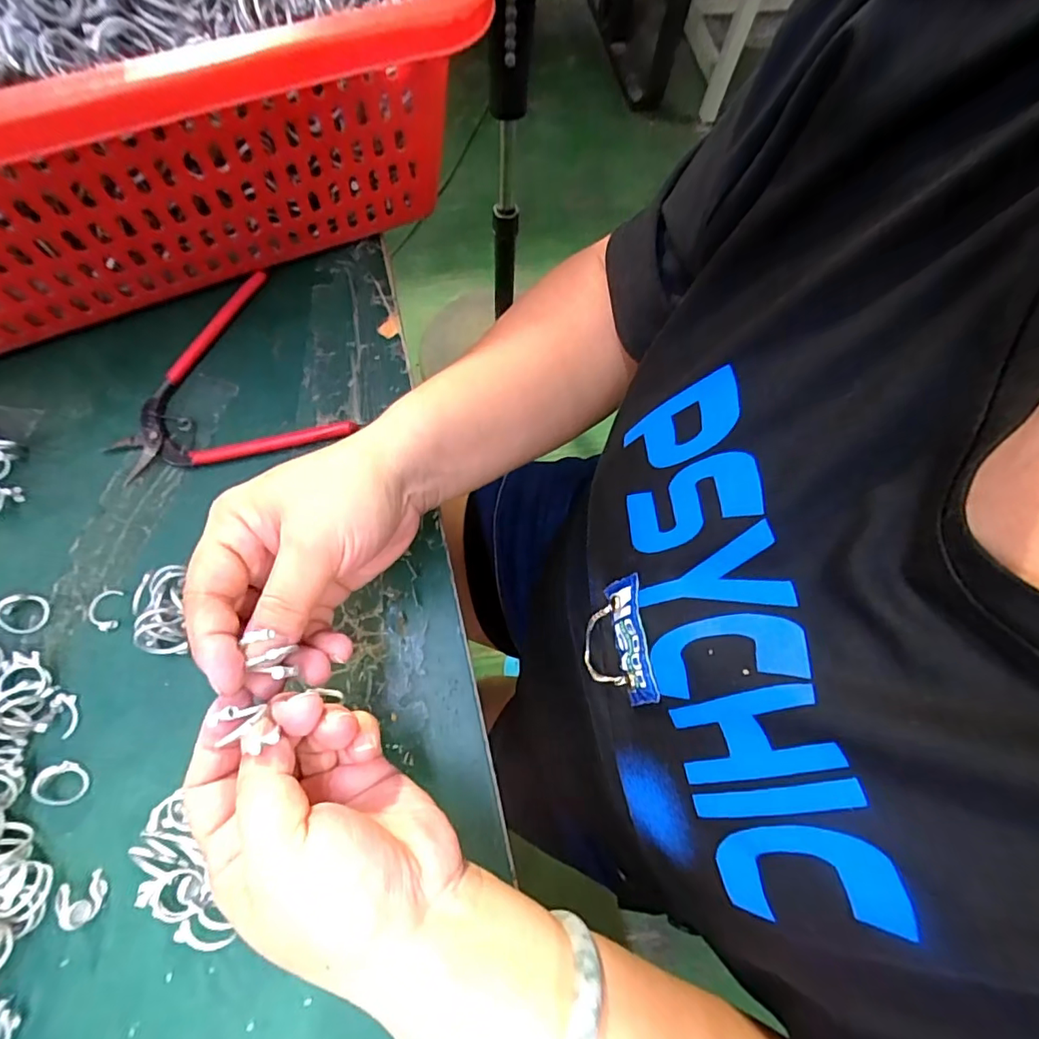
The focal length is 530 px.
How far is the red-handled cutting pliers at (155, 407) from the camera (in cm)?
35.7
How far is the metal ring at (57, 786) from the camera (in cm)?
26.8
